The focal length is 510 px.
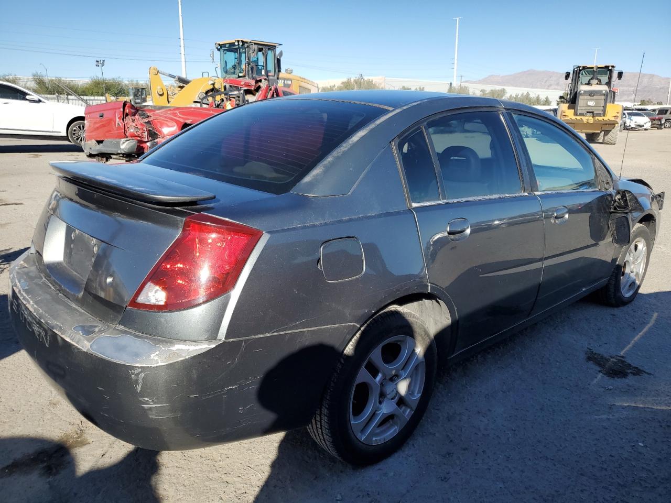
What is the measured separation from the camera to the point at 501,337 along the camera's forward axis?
308cm

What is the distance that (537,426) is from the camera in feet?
9.04

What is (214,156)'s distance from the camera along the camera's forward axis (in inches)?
102

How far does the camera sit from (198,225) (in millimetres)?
1803

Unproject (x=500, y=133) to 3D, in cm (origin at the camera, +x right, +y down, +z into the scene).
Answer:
(100, -72, 310)

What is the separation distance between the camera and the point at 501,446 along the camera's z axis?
2.58 meters

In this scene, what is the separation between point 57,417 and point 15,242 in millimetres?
3481

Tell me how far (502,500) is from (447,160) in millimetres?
1658

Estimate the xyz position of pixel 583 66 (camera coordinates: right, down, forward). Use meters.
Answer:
(11.54, -8.61, 23.78)

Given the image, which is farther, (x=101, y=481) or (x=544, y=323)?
(x=544, y=323)

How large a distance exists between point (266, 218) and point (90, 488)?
140 centimetres

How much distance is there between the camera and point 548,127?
3.60 m

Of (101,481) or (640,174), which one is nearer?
(101,481)

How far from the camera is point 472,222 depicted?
260 centimetres

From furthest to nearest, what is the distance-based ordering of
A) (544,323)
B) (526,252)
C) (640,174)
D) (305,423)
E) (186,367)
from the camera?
(640,174), (544,323), (526,252), (305,423), (186,367)

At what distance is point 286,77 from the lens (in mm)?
21172

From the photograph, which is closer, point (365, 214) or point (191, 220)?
point (191, 220)

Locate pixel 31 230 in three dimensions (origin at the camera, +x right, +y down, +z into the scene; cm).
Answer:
(-349, -24, 587)

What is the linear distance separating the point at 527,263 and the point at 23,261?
8.93 ft

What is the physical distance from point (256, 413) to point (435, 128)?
1.68 metres

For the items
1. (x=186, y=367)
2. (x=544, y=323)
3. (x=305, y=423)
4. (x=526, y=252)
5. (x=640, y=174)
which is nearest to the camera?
(x=186, y=367)

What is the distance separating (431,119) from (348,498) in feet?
6.12

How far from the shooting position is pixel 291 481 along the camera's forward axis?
7.46 feet
